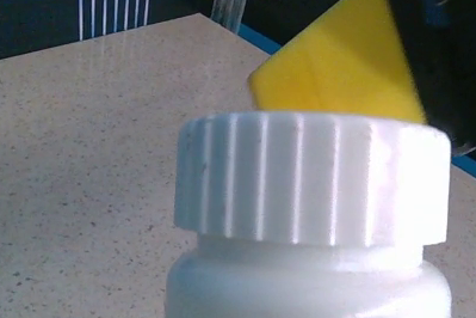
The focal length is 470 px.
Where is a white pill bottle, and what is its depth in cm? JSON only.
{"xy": [309, 311], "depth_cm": 5.3}
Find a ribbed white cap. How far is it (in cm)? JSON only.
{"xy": [320, 179], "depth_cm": 5.3}
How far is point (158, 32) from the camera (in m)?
0.67
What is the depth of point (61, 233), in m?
0.37
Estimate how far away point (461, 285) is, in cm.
47.3
